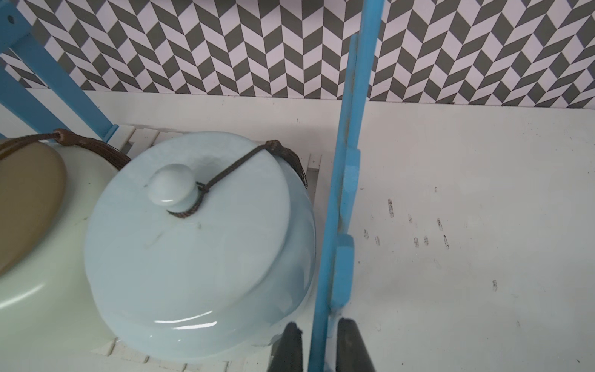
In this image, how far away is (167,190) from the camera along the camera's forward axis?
11.3cm

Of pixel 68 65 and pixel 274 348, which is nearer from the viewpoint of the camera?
pixel 274 348

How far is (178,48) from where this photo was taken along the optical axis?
0.327 m

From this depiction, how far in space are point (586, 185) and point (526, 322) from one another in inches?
7.82

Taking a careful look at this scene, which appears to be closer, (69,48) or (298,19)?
(298,19)

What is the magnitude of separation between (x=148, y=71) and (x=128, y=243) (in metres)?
0.321

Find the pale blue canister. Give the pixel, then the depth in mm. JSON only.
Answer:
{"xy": [197, 246], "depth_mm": 119}

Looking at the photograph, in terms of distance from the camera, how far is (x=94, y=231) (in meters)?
0.129

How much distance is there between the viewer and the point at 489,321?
227 mm

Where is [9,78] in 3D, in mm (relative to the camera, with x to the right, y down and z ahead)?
(-235, -82, 213)

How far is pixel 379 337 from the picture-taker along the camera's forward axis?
0.725 feet

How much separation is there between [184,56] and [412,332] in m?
0.393

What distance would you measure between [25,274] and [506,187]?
428 millimetres

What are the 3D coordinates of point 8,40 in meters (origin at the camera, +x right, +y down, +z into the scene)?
(-0.230, -0.108, 0.207)

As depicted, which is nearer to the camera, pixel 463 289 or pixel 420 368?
pixel 420 368

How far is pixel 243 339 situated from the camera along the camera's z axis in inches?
4.65

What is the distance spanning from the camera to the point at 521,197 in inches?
11.43

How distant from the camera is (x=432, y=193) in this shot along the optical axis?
0.960ft
